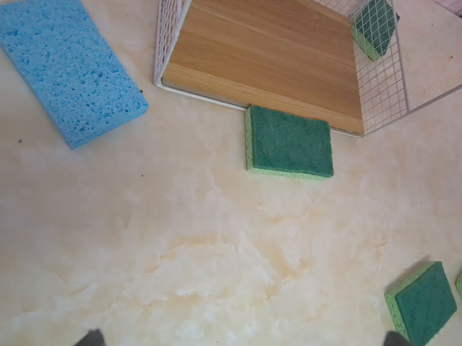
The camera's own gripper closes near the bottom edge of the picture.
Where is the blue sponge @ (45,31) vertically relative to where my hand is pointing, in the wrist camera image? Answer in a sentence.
Measured in the wrist cam image, the blue sponge @ (45,31)'s vertical distance from the end effector's aim line is 8.6 centimetres up.

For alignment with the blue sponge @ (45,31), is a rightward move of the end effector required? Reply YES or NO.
NO

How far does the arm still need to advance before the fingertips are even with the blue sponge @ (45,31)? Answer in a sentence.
The blue sponge @ (45,31) lies ahead of the gripper tips, along the gripper axis, by 21.1 centimetres.

